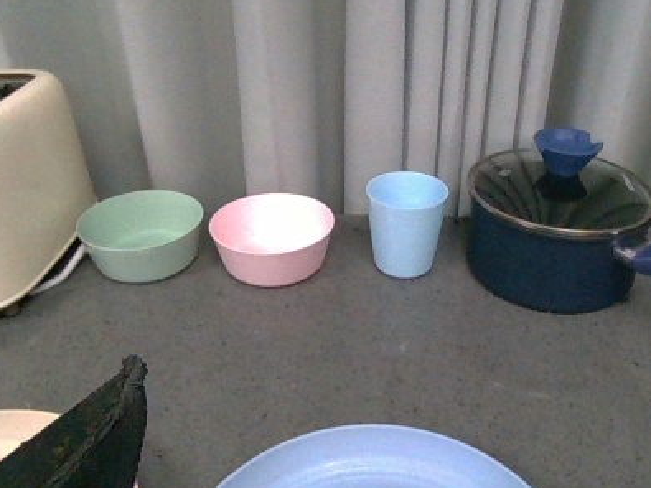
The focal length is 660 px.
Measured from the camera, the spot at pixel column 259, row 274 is 59.8 centimeters away.
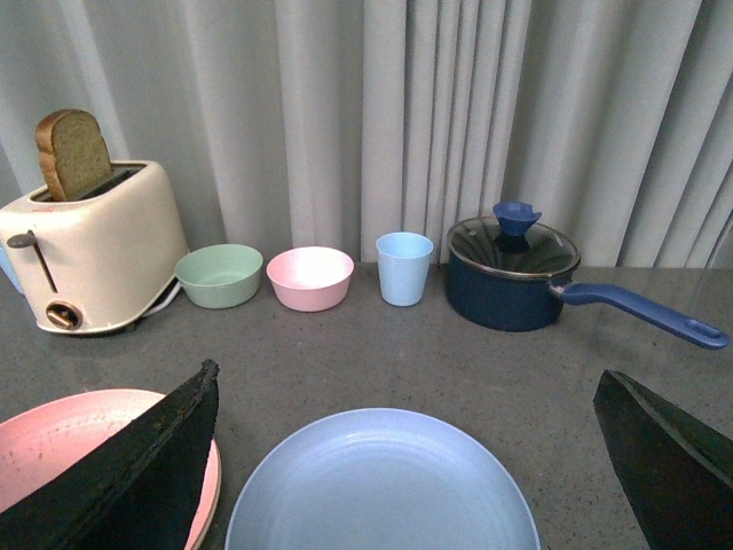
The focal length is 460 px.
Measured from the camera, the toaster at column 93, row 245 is 49.4 centimeters away.
